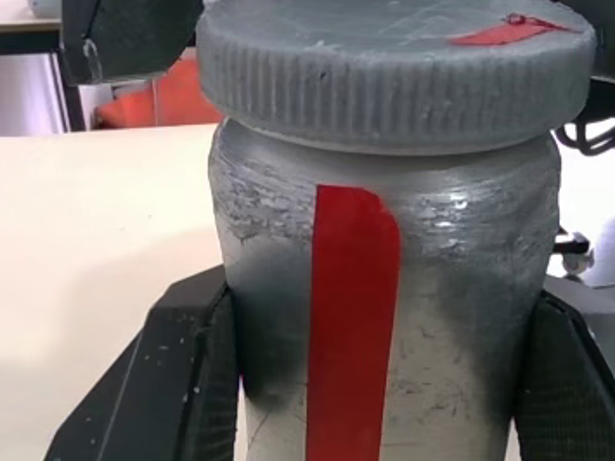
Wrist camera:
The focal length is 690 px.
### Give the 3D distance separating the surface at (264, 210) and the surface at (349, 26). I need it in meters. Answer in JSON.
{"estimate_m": 0.022}

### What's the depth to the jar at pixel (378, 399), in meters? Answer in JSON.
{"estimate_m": 0.079}

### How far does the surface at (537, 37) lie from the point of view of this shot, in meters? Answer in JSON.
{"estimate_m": 0.072}

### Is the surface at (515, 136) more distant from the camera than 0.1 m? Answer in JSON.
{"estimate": false}

